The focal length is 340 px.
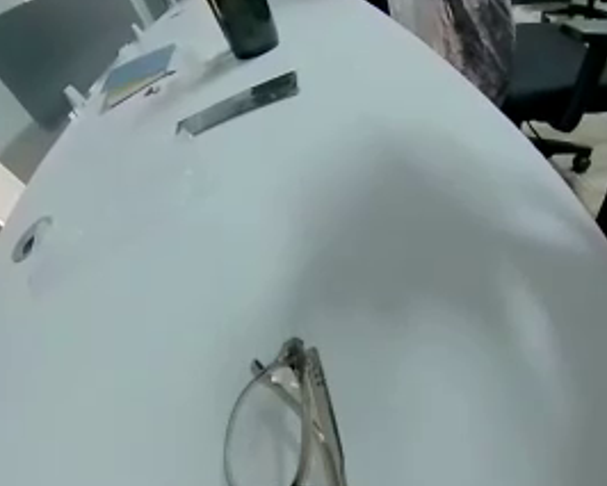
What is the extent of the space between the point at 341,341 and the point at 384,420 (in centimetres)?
4.5

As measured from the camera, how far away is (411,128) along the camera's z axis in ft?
0.882

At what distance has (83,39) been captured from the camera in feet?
2.235

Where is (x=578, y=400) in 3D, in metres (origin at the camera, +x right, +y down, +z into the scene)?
(0.120, 0.061, 0.116)

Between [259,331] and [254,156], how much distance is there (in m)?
0.171

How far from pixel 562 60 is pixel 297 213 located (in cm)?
98.1

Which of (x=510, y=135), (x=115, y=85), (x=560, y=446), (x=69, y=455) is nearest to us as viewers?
(x=560, y=446)

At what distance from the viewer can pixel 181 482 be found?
0.135 metres

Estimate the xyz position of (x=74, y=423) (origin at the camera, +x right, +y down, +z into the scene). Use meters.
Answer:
(-0.147, 0.108, 0.172)

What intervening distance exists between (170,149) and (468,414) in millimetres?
358

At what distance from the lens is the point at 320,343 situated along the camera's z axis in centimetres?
16.8

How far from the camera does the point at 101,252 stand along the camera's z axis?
0.279 meters

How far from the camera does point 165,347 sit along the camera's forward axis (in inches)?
7.55

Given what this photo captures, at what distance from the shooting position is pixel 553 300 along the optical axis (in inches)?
5.90

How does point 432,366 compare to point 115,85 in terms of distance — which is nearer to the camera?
point 432,366

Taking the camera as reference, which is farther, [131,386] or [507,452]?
[131,386]

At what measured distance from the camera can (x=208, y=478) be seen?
134 millimetres

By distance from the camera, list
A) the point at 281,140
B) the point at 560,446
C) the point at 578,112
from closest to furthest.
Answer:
the point at 560,446 < the point at 281,140 < the point at 578,112

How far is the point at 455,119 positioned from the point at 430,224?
0.118 m

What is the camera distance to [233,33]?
0.440m

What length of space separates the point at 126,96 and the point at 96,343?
488 millimetres

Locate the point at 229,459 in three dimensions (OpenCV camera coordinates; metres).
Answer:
(-0.035, 0.101, 0.138)
